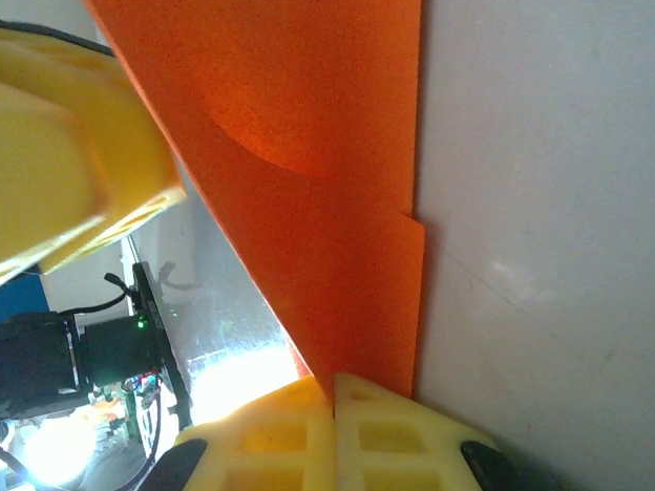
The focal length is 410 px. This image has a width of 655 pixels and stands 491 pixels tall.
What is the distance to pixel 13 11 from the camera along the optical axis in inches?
18.04

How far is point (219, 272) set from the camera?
193mm

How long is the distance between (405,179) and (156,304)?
0.41 m

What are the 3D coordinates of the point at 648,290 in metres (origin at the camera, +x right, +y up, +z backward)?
(0.035, -0.005, -0.044)

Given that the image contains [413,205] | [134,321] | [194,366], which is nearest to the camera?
[413,205]

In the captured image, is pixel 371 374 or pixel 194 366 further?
pixel 194 366

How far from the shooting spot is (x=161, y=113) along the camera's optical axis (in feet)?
0.21

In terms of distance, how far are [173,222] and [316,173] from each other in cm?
21.6

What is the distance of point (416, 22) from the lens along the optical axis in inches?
2.48

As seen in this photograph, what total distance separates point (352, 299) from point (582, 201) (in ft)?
0.14

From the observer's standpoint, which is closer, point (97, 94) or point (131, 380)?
point (97, 94)

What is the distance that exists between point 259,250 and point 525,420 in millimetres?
51

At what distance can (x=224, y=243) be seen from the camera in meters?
0.18

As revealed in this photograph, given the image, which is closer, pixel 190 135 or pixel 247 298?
pixel 190 135

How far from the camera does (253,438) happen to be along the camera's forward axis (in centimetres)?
7.2

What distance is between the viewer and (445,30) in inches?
2.40

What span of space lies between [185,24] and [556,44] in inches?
2.10

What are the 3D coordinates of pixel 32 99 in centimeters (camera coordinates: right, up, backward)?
(-4.2, 2.1, -5.8)

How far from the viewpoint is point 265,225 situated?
7.5cm

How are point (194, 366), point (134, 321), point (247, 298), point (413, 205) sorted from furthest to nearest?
point (134, 321)
point (194, 366)
point (247, 298)
point (413, 205)

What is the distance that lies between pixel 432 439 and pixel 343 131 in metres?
0.05

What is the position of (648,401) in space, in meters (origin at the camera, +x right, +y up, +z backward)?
(0.036, -0.018, -0.046)

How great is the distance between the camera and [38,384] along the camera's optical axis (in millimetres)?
347
